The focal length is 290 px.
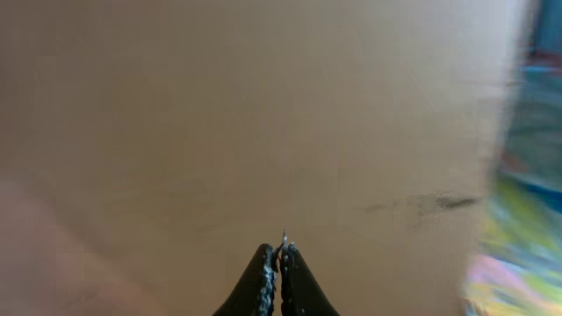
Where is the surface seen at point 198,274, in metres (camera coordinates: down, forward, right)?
(0.263, 0.645, -0.190)

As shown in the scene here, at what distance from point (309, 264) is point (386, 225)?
19.8cm

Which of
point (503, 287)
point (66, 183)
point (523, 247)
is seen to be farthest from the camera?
point (523, 247)

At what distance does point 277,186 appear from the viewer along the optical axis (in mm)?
505

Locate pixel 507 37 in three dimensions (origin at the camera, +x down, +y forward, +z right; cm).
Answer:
(-16.7, 38.8, 31.0)

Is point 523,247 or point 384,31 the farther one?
point 523,247

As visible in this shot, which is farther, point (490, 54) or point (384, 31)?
point (490, 54)

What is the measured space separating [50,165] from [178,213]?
0.208 metres

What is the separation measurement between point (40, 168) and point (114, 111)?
16.3 cm

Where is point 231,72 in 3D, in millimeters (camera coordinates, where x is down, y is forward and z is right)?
(-114, 379, -67)

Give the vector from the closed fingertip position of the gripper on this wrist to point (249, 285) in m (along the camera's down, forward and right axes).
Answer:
(-0.004, -0.028, -0.007)

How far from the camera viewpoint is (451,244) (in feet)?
2.114

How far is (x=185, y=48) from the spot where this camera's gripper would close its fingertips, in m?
0.333

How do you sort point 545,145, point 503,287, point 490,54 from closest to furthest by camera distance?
point 490,54, point 503,287, point 545,145

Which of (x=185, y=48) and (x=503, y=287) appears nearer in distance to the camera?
(x=185, y=48)

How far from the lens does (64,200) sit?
47.4 centimetres

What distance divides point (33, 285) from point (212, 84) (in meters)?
0.399

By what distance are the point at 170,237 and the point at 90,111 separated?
28.4cm

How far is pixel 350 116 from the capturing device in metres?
0.435

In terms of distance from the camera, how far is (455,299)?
2.610 ft

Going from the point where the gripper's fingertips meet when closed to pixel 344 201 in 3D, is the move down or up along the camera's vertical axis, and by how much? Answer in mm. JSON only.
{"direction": "down", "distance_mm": 47}

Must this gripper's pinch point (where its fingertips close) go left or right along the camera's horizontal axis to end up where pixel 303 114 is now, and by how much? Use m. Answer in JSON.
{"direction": "right", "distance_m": 0.033}

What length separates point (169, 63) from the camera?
1.190ft

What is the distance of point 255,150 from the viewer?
456mm

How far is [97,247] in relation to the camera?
0.547 metres

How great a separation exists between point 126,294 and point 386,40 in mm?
670

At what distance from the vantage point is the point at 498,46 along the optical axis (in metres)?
0.394
